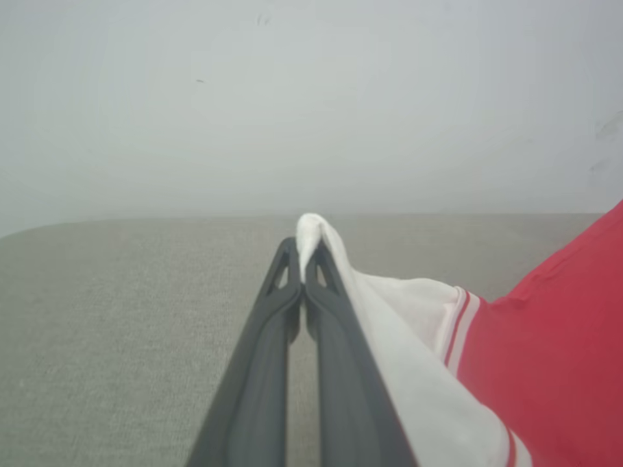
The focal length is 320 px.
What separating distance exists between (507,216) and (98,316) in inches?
21.76

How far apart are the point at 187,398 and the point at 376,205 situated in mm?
544

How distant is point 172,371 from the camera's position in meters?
0.239

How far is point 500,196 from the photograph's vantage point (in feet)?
2.329

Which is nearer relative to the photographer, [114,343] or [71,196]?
[114,343]

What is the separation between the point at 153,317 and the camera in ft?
0.925

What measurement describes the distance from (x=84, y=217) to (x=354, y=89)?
58.4 centimetres

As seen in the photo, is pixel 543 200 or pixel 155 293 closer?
pixel 155 293

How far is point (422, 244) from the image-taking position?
400 millimetres

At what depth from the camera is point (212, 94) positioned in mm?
537

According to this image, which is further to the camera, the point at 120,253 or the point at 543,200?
the point at 543,200

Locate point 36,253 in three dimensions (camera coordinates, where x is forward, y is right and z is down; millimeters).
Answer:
(369, -329, 24)

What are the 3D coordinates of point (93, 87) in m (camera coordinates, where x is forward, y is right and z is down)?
(0.510, -0.365, -0.244)

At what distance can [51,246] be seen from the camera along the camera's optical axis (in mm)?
384

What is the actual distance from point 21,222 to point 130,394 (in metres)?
0.621

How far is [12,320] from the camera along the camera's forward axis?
27.7 cm

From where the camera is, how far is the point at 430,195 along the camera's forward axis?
68.8 centimetres

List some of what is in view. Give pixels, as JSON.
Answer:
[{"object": "white sleeve", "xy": [315, 234]}]
